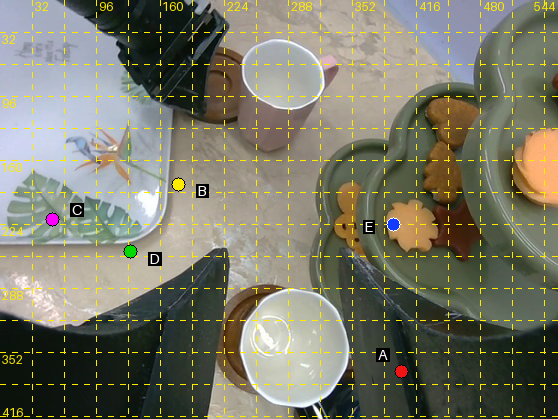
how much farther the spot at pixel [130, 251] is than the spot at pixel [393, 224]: 0.09 metres.
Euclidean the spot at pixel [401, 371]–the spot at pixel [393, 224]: 0.22 metres.
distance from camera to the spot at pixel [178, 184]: 0.39 metres.
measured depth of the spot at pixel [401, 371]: 0.07 metres.
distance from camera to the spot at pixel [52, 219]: 0.35 metres.
